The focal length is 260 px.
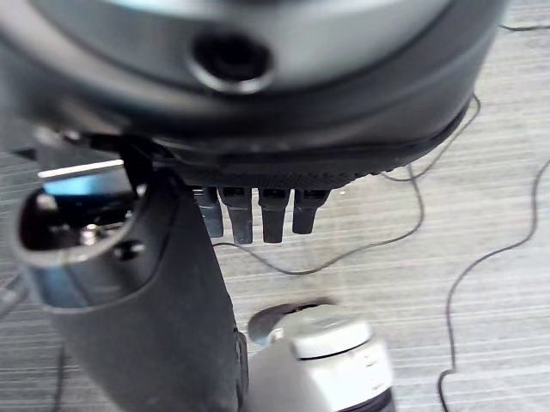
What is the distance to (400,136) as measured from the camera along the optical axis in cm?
6.5

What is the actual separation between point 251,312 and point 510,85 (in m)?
0.840

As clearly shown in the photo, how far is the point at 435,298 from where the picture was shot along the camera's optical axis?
22.74 inches

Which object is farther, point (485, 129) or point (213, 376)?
point (485, 129)

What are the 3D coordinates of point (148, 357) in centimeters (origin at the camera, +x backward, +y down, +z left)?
(-7.5, 4.1, 3.6)

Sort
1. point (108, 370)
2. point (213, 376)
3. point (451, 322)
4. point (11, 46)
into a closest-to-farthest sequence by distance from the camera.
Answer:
point (11, 46)
point (108, 370)
point (213, 376)
point (451, 322)

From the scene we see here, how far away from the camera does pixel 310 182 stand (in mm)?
81

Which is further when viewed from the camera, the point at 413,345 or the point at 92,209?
the point at 413,345

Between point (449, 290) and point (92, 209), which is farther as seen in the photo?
point (449, 290)

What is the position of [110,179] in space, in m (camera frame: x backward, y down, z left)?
(-0.059, -0.008, 0.037)

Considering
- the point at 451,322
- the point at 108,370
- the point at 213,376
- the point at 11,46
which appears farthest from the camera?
the point at 451,322

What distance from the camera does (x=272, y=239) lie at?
6.81 inches

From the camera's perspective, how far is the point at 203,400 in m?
0.099

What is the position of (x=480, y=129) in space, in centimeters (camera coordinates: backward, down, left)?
(-61.6, -20.4, -49.0)

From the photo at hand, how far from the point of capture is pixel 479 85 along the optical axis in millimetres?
630

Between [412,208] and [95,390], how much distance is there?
2.989 ft

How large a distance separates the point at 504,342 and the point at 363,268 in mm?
318

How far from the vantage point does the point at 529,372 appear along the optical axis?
526 mm

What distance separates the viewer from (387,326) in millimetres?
587

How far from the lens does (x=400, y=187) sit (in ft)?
2.047

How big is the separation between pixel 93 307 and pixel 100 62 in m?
0.052

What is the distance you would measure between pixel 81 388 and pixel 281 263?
2.040 ft

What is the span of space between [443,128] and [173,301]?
0.281 feet
